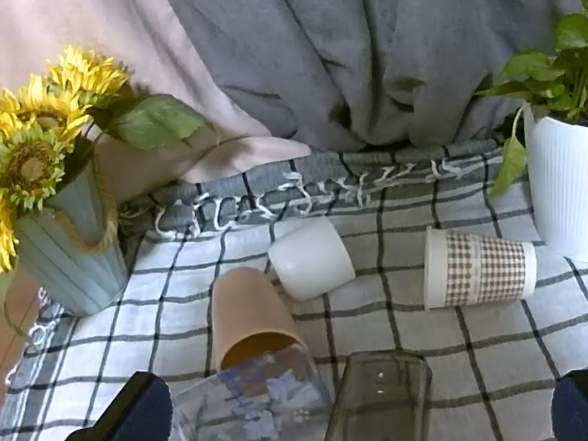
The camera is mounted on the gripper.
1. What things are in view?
Sunflowers in a blue-grey vase, a leafy plant in a white pot, several cups lying on their sides, and clear and dark see-through containers are in view.
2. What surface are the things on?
A checked, fringed cloth
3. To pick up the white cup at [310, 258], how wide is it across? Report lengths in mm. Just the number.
73
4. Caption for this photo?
Tipped-over cups between sunflowers and a potted plant
